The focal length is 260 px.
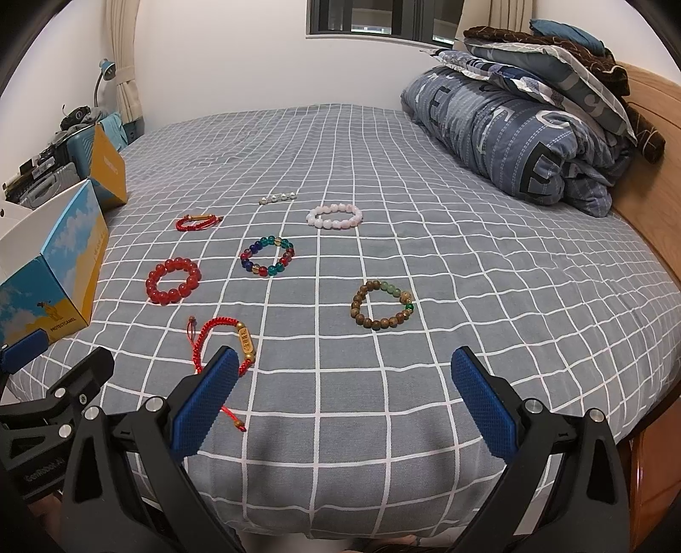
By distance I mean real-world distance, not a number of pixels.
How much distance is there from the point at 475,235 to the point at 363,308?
210mm

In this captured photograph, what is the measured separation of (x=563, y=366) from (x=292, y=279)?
11.71 inches

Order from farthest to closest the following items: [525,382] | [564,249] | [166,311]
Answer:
[564,249]
[166,311]
[525,382]

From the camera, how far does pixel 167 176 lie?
56.9 centimetres

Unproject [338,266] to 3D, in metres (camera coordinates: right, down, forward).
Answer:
(-0.010, -0.011, 0.290)

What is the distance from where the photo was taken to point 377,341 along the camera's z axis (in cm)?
21.8

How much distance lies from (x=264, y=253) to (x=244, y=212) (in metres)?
0.123

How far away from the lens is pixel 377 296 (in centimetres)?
26.1

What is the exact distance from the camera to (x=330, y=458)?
0.459 ft

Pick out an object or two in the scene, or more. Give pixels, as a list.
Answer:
- red cord bracelet [221, 343]
- brown wooden bead bracelet [381, 305]

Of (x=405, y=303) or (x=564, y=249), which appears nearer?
(x=405, y=303)

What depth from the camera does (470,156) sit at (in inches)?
23.90

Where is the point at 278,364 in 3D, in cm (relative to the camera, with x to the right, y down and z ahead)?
(-5.5, 6.9, 19.4)

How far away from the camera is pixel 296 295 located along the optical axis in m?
0.256

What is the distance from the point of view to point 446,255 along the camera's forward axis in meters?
0.311

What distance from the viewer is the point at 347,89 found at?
99.9 cm

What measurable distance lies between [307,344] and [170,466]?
0.175 meters

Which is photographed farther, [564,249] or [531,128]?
[531,128]
